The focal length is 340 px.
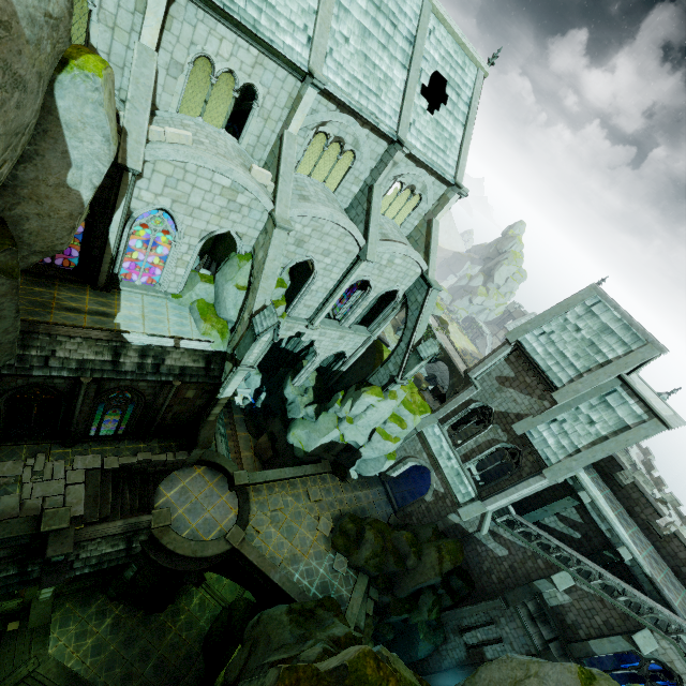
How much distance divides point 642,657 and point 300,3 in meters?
35.1

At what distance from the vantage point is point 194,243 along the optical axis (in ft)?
52.0

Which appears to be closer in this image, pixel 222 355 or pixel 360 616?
pixel 222 355

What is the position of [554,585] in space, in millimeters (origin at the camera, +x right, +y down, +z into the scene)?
(12479, 14311, 20219)

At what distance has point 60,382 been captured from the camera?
14.3 meters

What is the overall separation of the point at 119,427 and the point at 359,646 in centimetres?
1576

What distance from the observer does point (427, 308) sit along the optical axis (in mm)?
23234

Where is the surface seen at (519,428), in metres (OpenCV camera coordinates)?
(11.48, 5.55, 22.33)

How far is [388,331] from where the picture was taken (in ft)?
195

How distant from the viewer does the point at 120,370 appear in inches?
599

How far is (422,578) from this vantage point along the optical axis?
22781mm

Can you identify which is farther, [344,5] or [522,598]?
[522,598]

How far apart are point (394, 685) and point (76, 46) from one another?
17496 millimetres

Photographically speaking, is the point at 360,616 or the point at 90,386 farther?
the point at 360,616

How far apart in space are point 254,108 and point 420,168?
10349mm

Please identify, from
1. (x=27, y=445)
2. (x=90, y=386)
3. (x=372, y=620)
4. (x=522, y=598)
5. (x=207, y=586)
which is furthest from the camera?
(x=207, y=586)

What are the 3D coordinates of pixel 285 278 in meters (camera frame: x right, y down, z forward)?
(-3.27, -3.70, 19.56)

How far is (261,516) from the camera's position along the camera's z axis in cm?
2216

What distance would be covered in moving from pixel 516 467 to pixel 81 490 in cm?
2487

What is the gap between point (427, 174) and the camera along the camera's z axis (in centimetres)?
2147

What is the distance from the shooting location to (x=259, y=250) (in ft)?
53.7

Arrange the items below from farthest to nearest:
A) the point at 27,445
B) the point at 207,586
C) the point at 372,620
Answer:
the point at 207,586, the point at 372,620, the point at 27,445

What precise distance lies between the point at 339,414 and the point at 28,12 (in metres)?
23.2
